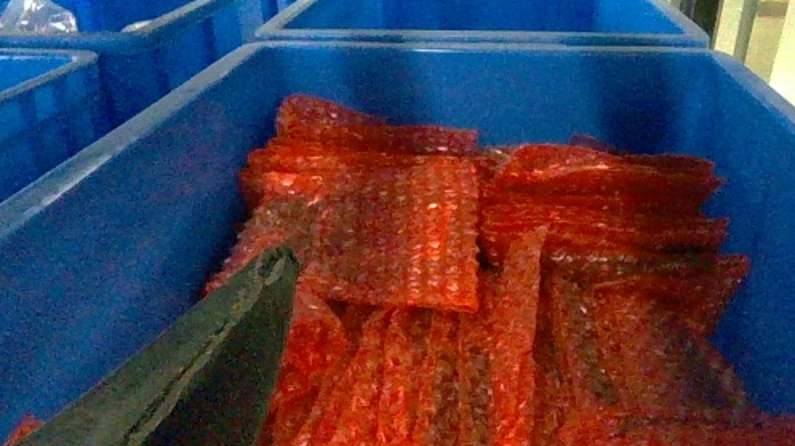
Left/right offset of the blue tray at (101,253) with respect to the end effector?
18 cm to the left.
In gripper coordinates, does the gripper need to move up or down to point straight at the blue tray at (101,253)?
Down.
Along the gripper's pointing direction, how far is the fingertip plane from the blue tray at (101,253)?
13 cm.
